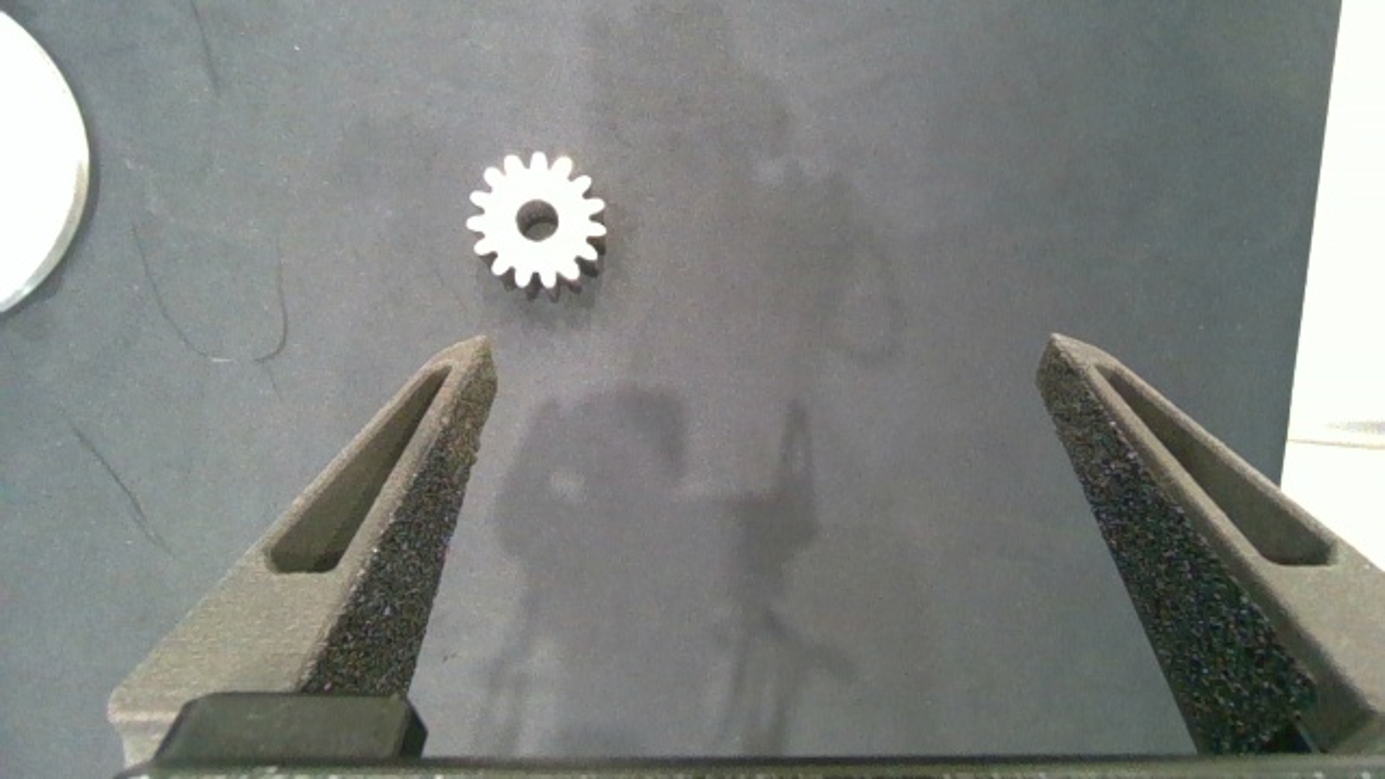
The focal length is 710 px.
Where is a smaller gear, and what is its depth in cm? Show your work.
Position in the image: (535, 226)
Opposite edges: (526, 288), (546, 156)
Span in the image = √((546 - 526)² + (288 - 156)²) = 134 px
Physical span ≈ 5.0 cm
Distance from the camera = focal length × physical span / span in the image = 710 × 5.0 / 134 = 26.5 cm
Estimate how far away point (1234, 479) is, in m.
0.09
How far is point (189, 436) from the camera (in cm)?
26.9
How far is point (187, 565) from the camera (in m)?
0.27
